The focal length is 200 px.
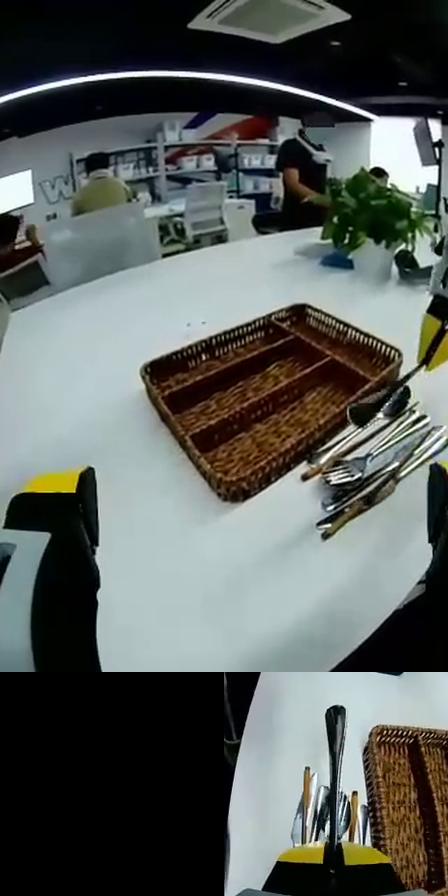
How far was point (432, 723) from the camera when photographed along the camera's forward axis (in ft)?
1.302

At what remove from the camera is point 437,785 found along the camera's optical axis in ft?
1.080

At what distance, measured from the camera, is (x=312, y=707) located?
1.195 ft

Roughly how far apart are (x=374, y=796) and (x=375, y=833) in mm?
51

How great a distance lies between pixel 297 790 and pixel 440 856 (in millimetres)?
226

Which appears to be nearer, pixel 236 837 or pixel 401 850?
pixel 236 837

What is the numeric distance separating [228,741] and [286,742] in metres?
0.475

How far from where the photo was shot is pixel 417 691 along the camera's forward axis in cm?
43.3

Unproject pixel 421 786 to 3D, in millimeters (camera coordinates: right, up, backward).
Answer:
(136, -7, -309)

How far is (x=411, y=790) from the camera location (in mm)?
318

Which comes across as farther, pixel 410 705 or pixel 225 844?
pixel 410 705

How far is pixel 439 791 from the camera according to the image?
32.5cm

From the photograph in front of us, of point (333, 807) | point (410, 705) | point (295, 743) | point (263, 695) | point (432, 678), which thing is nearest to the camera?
point (333, 807)

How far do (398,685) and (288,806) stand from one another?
374 mm

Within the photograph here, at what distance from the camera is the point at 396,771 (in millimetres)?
329

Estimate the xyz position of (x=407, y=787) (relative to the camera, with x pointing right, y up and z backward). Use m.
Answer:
(0.116, -0.008, -0.320)

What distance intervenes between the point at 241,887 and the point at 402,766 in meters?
0.305

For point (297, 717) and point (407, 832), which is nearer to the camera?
point (407, 832)

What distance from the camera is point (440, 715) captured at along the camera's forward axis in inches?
16.17

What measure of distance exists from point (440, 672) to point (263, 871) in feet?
2.146

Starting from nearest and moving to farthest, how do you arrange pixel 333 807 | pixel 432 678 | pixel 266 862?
1. pixel 333 807
2. pixel 266 862
3. pixel 432 678

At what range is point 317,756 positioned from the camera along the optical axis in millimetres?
323

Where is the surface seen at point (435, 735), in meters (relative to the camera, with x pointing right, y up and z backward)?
(0.179, 0.082, -0.328)
